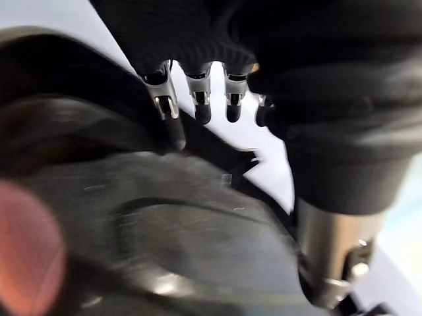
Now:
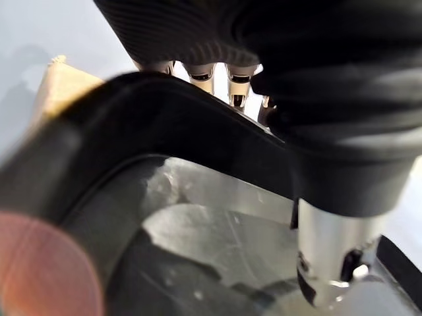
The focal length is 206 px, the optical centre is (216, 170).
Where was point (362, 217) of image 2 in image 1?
on the gripper
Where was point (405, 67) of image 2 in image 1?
on the gripper
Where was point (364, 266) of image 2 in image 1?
on the gripper
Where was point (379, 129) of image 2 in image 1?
on the gripper
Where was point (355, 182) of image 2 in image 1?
on the gripper
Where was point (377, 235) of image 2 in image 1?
on the gripper
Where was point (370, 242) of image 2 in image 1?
on the gripper
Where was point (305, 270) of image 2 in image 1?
on the gripper
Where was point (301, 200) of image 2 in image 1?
on the gripper
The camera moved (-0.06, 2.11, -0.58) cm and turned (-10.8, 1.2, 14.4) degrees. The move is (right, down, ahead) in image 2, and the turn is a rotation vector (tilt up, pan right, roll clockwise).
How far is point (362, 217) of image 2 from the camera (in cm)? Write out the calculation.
In image 1: it moves with the camera, so can't triangulate
Depth by eye ≈ 6.2 cm
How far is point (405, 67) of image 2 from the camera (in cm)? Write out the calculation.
In image 1: it moves with the camera, so can't triangulate
Depth by eye ≈ 4.3 cm
